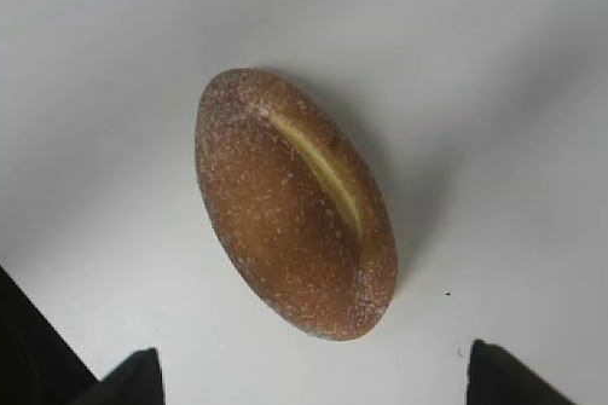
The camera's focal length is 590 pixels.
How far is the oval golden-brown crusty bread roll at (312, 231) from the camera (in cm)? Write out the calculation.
Real size ~ 11.1 cm
Edges: (208, 87), (376, 320)
Size in pixels = sqrt((376 - 208)**2 + (320 - 87)**2) = 287 px
Distance = focal length * real size / size in pixels = 590 * 11.1 / 287 = 22.8 cm
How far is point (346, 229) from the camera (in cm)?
21.7
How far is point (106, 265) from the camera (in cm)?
27.9
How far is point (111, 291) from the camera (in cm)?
28.0
